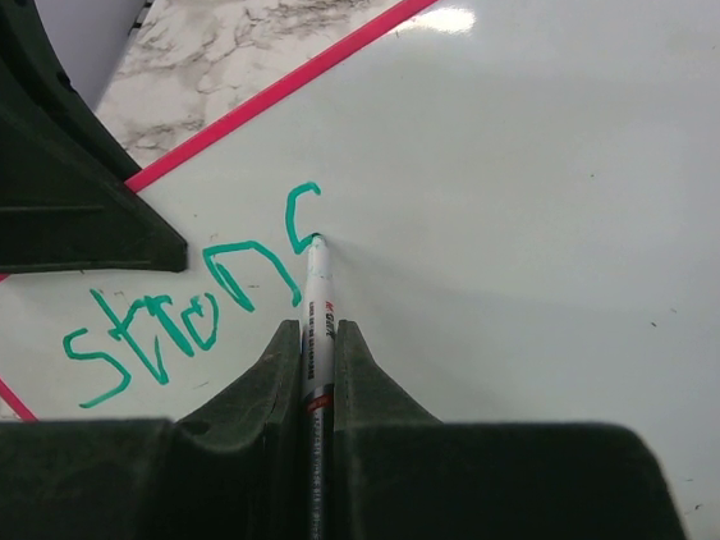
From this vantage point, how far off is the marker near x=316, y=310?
14.3 centimetres.

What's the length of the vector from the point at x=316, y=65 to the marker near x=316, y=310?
8.3 centimetres.

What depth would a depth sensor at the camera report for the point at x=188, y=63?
52.0 centimetres.

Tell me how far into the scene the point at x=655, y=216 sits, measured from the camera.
17.8 centimetres.

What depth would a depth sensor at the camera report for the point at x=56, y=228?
18.1 centimetres.

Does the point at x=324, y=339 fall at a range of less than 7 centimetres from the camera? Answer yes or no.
No.

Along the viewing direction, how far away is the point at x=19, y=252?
18.3 centimetres.

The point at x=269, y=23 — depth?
49.1 centimetres.

